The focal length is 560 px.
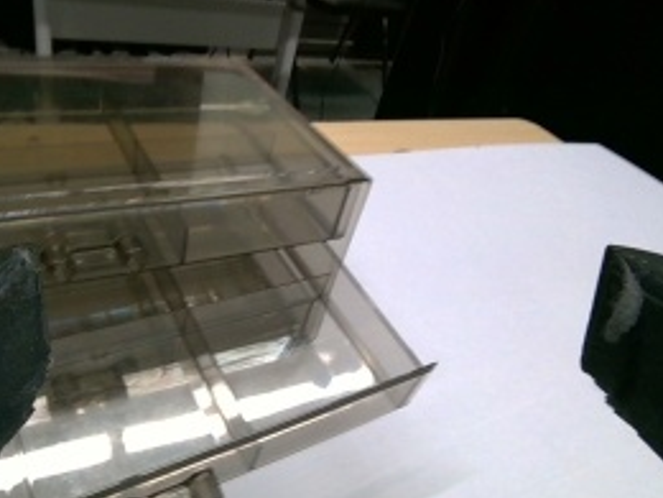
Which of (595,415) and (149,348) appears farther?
(595,415)

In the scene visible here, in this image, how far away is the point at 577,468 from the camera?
0.926 ft

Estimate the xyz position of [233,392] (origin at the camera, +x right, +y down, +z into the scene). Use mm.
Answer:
(-46, 67, 255)

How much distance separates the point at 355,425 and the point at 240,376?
7.1 centimetres

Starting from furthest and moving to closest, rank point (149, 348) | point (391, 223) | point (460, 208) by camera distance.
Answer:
point (460, 208) > point (391, 223) > point (149, 348)

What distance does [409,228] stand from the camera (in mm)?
411

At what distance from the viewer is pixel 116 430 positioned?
0.23 meters

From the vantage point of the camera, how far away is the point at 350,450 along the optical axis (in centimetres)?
25.2

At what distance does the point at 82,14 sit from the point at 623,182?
4.617ft

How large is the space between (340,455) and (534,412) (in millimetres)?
117

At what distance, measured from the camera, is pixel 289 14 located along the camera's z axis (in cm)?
163.5

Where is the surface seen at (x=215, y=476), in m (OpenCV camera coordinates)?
(-0.038, 0.074, 0.176)

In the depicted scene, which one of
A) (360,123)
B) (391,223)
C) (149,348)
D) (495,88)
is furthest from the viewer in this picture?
(495,88)

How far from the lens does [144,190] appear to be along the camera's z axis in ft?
0.64

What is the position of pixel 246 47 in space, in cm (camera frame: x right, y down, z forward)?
(-26.9, -62.8, 171.3)

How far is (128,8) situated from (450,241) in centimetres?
142.0

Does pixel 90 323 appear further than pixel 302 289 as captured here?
No

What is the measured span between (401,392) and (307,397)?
0.06 meters

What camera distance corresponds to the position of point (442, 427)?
27.8 centimetres

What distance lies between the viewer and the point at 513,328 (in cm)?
35.5

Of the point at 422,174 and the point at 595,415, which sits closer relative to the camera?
the point at 595,415

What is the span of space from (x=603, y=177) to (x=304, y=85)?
1780 mm

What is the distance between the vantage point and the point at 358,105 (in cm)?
219.8
